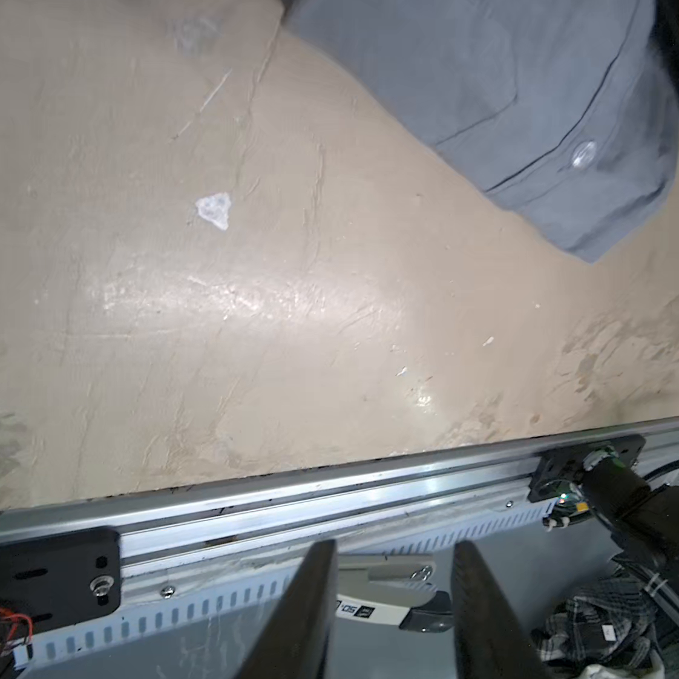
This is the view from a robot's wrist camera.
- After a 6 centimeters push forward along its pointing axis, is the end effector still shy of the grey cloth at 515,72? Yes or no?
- Yes
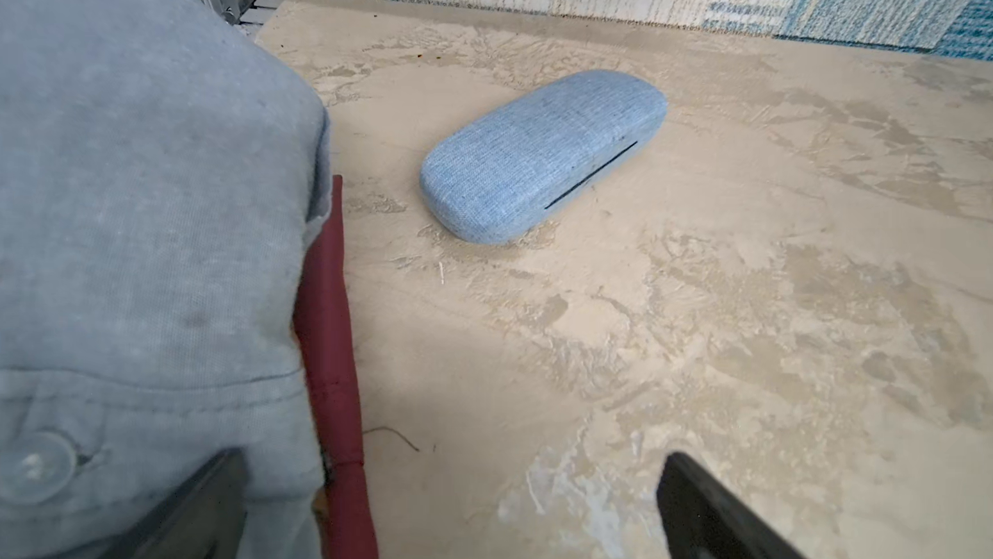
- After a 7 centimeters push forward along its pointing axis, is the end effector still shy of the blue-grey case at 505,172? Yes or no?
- Yes
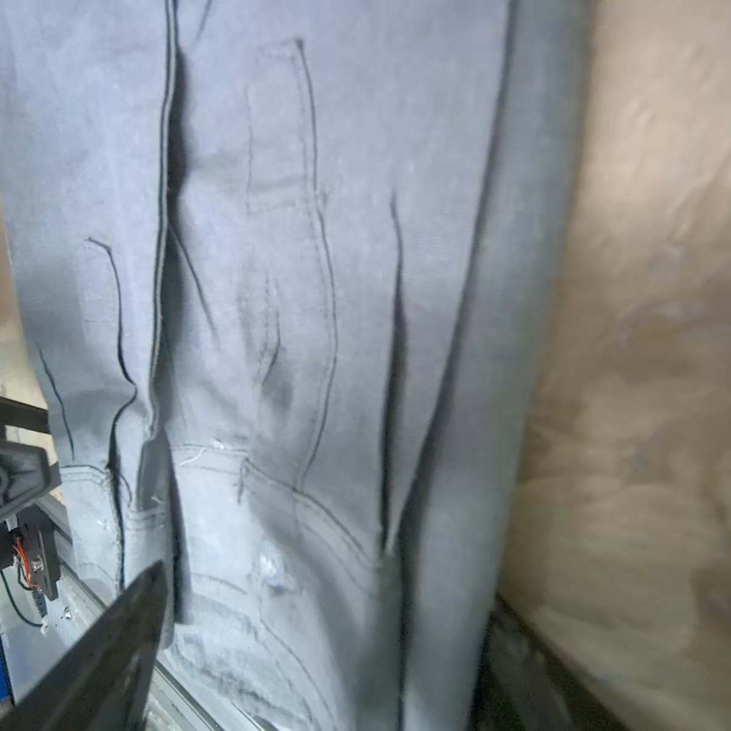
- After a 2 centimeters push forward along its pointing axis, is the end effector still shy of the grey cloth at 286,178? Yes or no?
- Yes
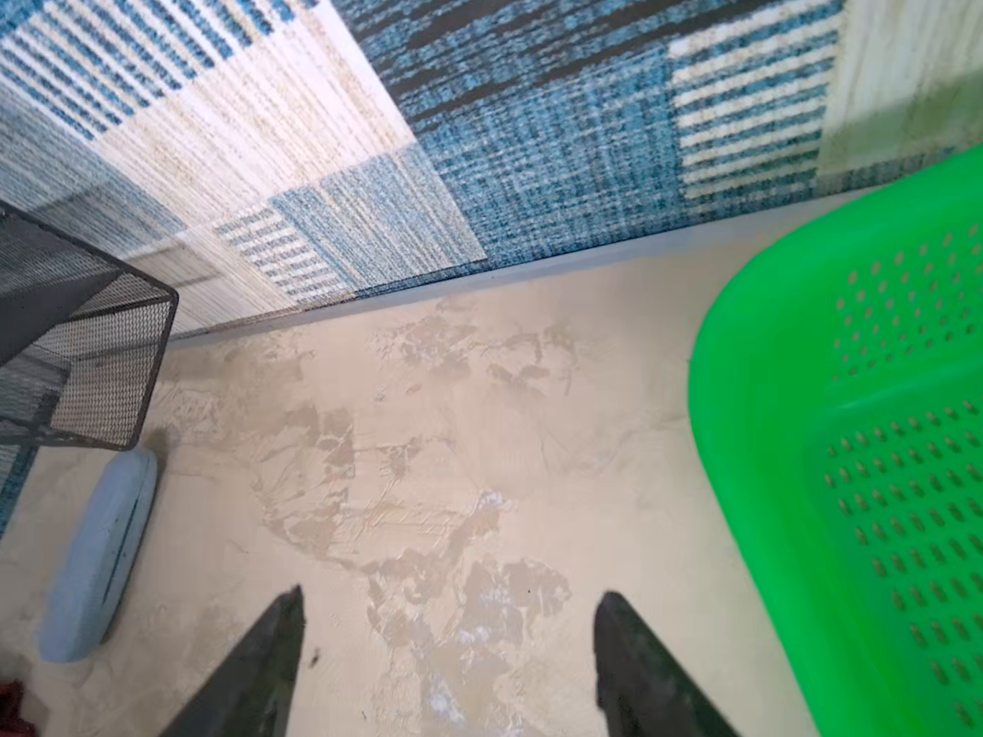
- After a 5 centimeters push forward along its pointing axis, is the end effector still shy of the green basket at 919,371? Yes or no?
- Yes
